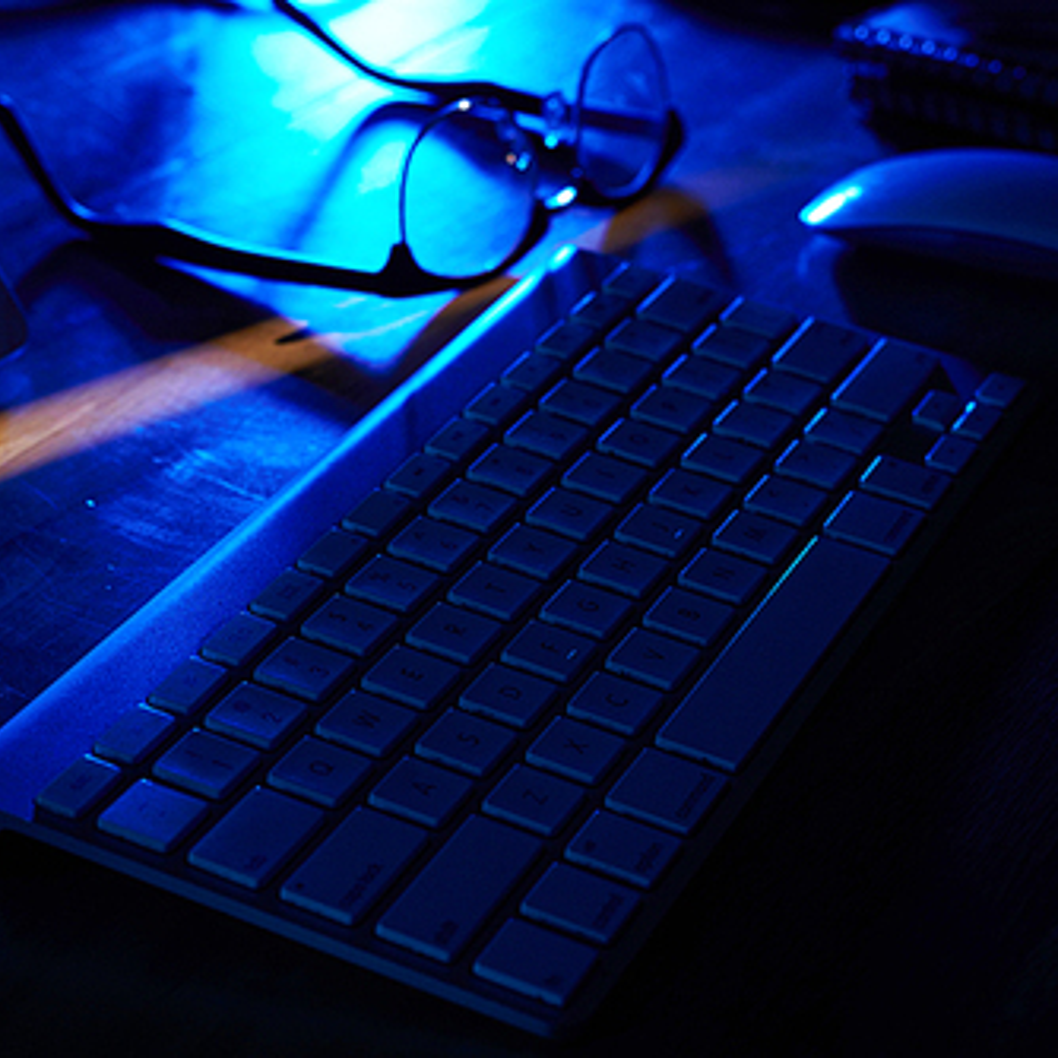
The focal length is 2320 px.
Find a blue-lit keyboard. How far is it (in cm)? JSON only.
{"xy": [511, 635], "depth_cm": 51.1}
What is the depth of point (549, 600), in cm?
51.7
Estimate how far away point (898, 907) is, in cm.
46.9
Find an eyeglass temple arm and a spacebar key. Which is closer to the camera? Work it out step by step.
Eyeglass temple arm: pixel (207, 245), depth ≈ 67.1 cm
Spacebar key: pixel (771, 654), depth ≈ 50.8 cm
Compare the depths: 50.8 < 67.1
Answer: spacebar key
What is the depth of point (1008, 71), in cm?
72.0
